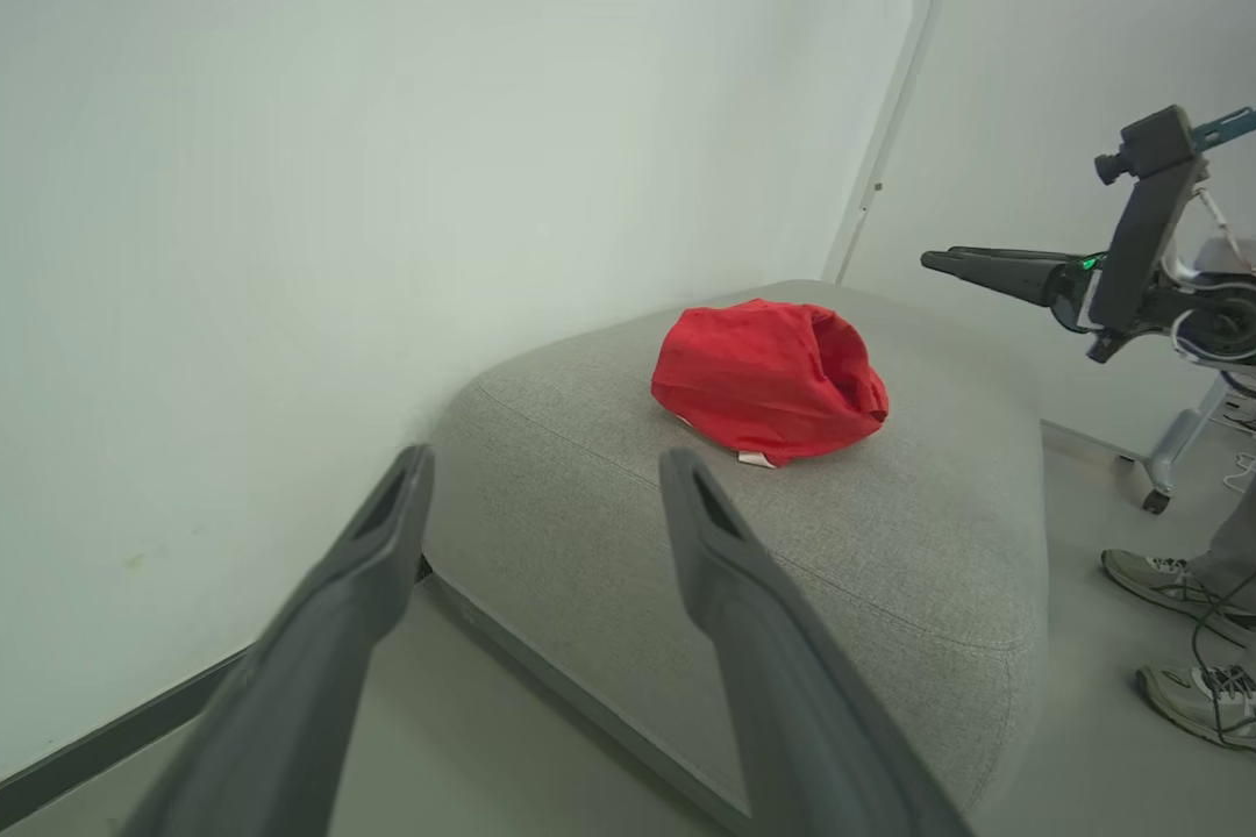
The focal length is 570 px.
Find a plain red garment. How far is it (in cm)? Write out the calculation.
Position in the image: (763, 376)
Edge pixels: (667, 335), (884, 420)
Size in the image = √((884 - 667)² + (420 - 335)²) = 233 px
Real size ≈ 18.4 cm
Distance from the camera = focal length × real size / size in the image = 570 × 18.4 / 233 = 45.0 cm
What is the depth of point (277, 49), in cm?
36.3
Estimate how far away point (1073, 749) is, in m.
0.693
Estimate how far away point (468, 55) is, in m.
0.472
